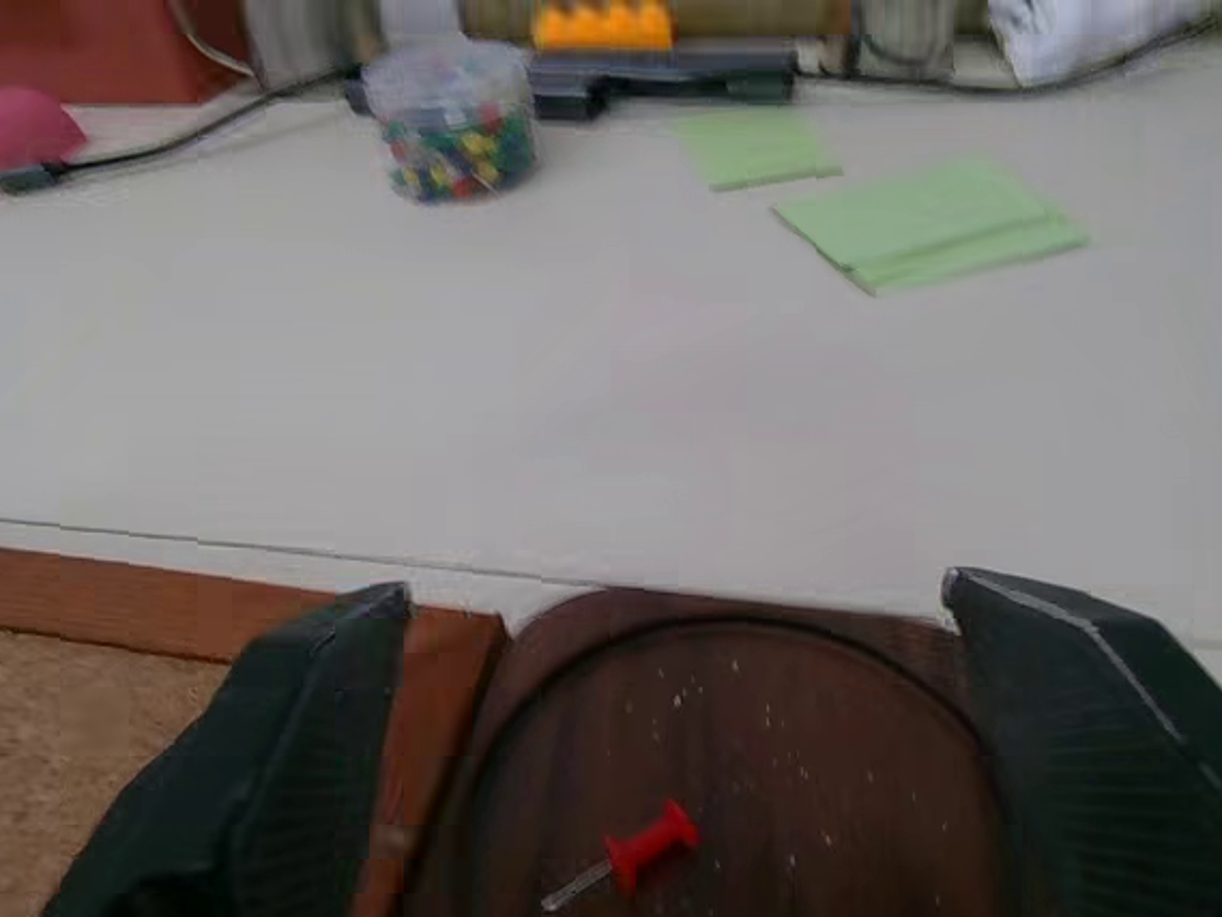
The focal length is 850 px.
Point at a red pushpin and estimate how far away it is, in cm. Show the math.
Pixel: (636, 853)
Endpoints: (555, 911), (686, 815)
Size in pixels = √((686 − 555)² + (911 − 815)²) = 162 px
Real size ≈ 2.5 cm
Depth = focal length × real size / size in pixels = 850 × 2.5 / 162 = 13.1 cm
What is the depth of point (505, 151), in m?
0.329
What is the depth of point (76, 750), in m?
0.145
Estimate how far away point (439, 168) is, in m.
0.323
